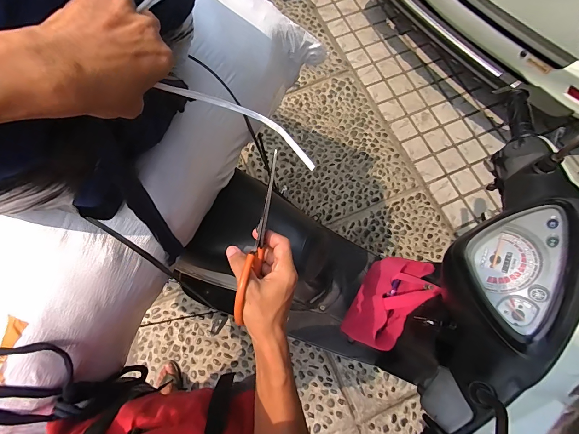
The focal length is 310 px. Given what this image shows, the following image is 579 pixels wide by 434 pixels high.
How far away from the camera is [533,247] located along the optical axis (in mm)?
386

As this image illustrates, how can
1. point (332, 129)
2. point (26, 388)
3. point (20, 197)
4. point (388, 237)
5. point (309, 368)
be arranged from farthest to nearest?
point (332, 129) → point (388, 237) → point (309, 368) → point (26, 388) → point (20, 197)

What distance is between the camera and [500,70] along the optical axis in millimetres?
1427

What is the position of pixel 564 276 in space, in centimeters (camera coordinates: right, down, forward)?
(31.0, 6.7, 34.8)

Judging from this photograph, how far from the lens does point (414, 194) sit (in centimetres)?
161.1

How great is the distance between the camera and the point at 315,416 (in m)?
1.258

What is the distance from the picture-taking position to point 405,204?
158.5 cm

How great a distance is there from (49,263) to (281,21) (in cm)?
66.1

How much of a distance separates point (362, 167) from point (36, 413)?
4.979 ft

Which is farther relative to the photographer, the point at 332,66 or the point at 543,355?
the point at 332,66

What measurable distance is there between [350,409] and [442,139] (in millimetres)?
1442

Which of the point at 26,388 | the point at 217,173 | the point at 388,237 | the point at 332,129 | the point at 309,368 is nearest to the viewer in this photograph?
the point at 26,388

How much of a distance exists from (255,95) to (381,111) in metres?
1.315

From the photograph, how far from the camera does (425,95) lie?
6.005ft

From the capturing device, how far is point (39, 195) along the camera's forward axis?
325 mm

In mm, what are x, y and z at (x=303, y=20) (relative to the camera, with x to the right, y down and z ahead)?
(94, -1279, 2006)

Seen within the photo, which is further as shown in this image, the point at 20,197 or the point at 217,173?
the point at 217,173

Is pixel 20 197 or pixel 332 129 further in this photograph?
pixel 332 129

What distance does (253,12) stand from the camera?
662 millimetres

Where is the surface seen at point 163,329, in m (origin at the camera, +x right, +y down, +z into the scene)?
(-0.563, 0.501, 1.374)

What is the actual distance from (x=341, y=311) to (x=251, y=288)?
0.835m

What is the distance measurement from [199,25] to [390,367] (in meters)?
1.017

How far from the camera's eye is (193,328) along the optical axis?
1.367 metres
